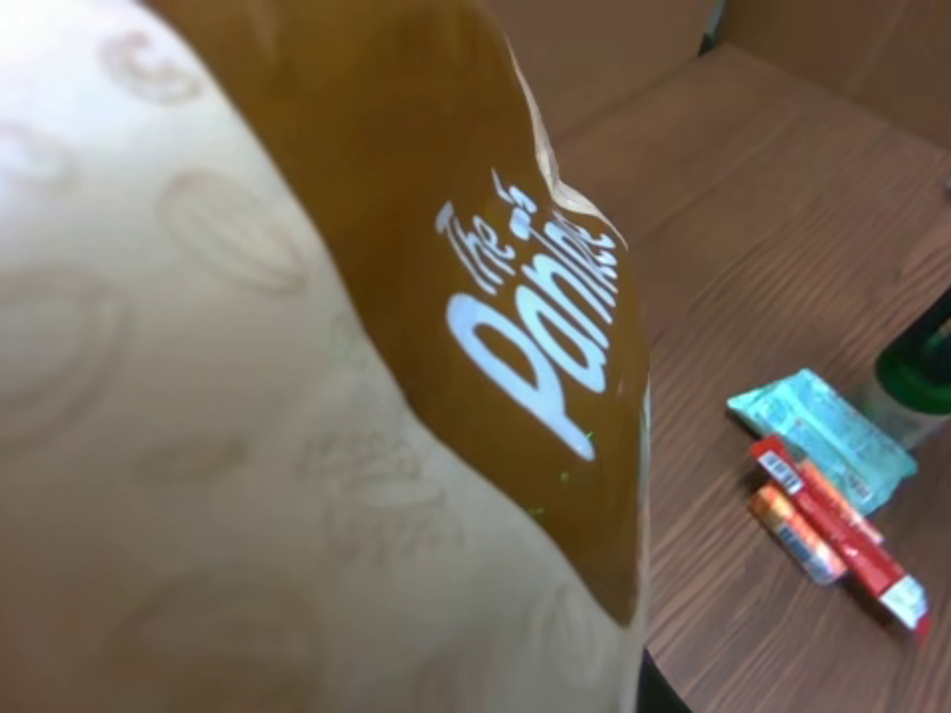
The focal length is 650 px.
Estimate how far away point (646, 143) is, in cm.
74.9
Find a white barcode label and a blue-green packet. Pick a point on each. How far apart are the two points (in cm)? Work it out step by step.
White barcode label: pixel (783, 474), depth ~ 46.4 cm
Blue-green packet: pixel (797, 408), depth ~ 51.2 cm
Offset in the image plane ~ 5.5 cm
Depth offset = 51.2 - 46.4 = 4.8 cm
Straight-line distance = sqrt(offset in the image plane**2 + depth offset**2) = sqrt(5.5**2 + 4.8**2) = 7.3 cm
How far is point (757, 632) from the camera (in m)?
0.433
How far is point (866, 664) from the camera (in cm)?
42.5
